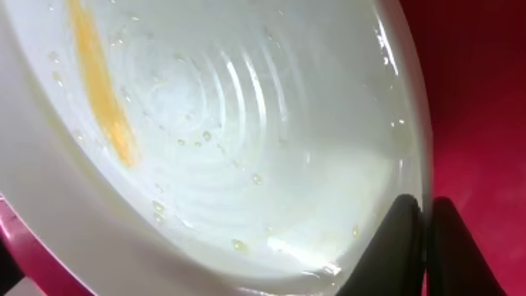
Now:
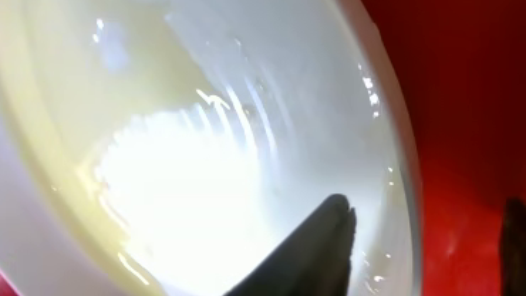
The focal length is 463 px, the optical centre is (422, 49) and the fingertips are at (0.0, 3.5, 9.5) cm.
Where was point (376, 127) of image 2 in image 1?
[388, 68]
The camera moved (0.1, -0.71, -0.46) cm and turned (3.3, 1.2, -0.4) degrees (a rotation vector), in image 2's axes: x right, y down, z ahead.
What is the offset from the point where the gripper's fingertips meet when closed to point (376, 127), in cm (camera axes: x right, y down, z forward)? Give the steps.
Match in image 1: (388, 68)
Lens distortion: small
With the camera's turn undone = (388, 68) rotated by (-3.3, -1.2, 0.4) degrees = (378, 95)
Parallax in y = 95 − 127 = -32 px
Pixels from centre = 95 − 49 = 46 px
Depth = (focal length × move down − pixels from centre × move ahead) / parallax = (463 × (-0.71) − 46 × (-0.46)) / (-32) = (-328.73 − (-21.16)) / (-32) = -307.57 / (-32) = 9.6 cm
Right of the camera = (x − centre x) × depth / focal length = (376 − 422) × 9.6 / 463 = -1.0 cm
Down from the camera = (y − centre y) × depth / focal length = (127 − 49) × 9.6 / 463 = 1.6 cm
Offset = (right, down, depth) − fingertips = (-1.0, 1.6, 9.6) − (0.0, 3.5, 9.5) = (-1.0, -1.9, 0.1) cm
Is that point where the fingertips would close? maybe
